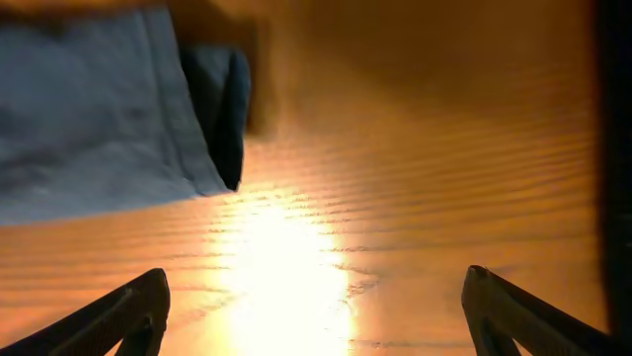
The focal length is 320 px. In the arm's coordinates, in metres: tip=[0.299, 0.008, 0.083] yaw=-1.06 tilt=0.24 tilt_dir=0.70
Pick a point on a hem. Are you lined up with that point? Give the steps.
Hem: pixel (176, 111)
Where the gripper would land: (321, 205)
Error right in the image ≈ -0.074 m
Error up in the image ≈ 0.054 m
Image right, in the arm's axes = (cos(yaw), sin(yaw)) = (cos(-1.06), sin(-1.06)) = (0.489, -0.872)
Image up, in the arm's axes = (-sin(yaw), cos(yaw)) = (0.872, 0.489)
Move = error right * image right + error up * image up = -0.074 * (0.489, -0.872) + 0.054 * (0.872, 0.489) = (0.011, 0.091) m
Goal = tip + move = (0.299, 0.008) + (0.011, 0.091) = (0.310, 0.099) m
Length of the move = sqrt(0.011^2 + 0.091^2) = 0.092 m
Lined up (within 0.02 m)? 0.092 >= 0.02, so no
